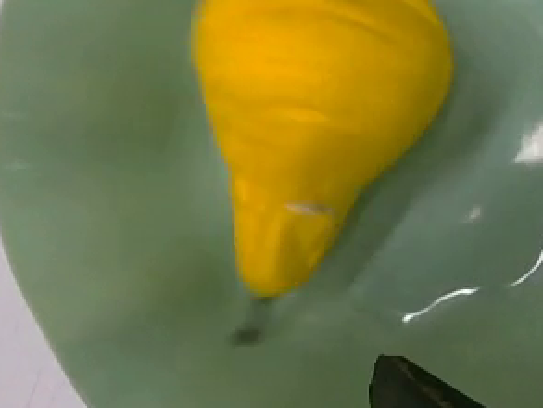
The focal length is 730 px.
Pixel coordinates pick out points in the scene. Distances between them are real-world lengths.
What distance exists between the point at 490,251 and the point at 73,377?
131 mm

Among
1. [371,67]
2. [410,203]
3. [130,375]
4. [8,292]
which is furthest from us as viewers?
[8,292]

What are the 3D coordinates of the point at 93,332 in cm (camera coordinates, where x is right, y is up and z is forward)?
(-5.4, -3.9, 21.3)

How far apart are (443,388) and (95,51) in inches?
6.21

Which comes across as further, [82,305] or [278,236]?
[82,305]

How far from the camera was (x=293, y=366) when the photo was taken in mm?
233

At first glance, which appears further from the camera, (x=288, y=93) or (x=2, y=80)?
(x=2, y=80)

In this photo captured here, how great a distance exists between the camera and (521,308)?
0.731 feet

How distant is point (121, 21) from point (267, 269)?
9.5cm

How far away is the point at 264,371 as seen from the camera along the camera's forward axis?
9.01 inches

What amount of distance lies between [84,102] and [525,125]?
0.134 metres

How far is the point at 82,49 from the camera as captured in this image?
8.96 inches

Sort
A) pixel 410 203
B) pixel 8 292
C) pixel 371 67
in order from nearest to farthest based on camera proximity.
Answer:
pixel 371 67
pixel 410 203
pixel 8 292

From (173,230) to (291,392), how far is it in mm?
66

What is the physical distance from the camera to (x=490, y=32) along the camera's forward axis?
230mm

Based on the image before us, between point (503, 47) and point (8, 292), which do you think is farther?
point (8, 292)

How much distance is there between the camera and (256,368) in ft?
0.751

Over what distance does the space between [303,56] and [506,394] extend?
0.109 m

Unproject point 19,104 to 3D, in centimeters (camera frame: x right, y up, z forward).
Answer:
(-7.7, 3.0, 21.9)

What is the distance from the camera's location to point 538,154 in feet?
0.741

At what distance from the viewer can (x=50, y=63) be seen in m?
0.223

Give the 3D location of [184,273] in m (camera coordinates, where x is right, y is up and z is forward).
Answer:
(-0.029, -0.023, 0.239)

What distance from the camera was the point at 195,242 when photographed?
0.247 m
